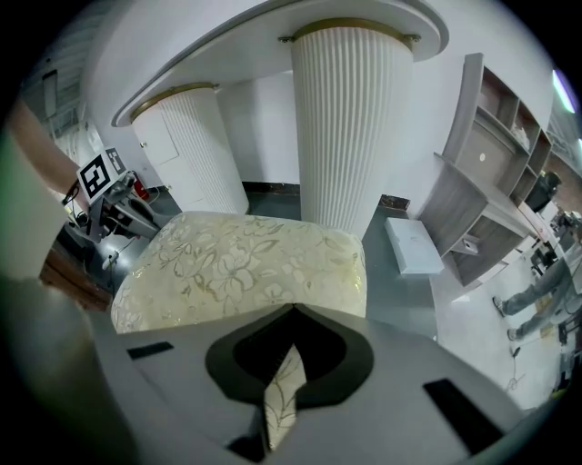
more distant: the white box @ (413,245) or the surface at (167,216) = surface at (167,216)
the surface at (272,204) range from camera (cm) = 93
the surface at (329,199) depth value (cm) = 38
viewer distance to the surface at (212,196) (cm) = 60
